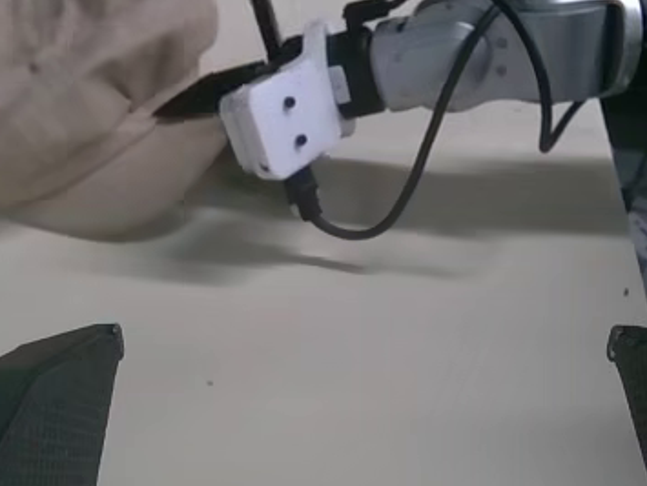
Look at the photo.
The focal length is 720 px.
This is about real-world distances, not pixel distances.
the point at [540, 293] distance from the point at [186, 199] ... 20.6 centimetres
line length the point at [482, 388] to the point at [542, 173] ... 17.1 centimetres
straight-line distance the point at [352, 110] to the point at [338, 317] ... 10.9 centimetres
